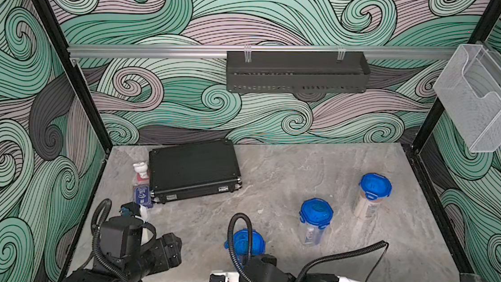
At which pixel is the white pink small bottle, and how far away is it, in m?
(140, 181), 1.124 m
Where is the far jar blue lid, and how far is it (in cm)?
(375, 186), 93.6 cm
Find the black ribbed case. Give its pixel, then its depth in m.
(212, 168), 1.066 m
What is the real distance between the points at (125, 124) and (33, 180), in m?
0.418
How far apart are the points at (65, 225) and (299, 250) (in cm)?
71.8
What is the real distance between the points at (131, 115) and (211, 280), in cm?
76.5
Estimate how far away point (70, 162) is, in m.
1.033
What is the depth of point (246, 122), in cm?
119.7
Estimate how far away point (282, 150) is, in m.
1.227
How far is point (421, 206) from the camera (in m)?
1.070
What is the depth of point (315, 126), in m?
1.218
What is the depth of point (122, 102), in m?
1.149
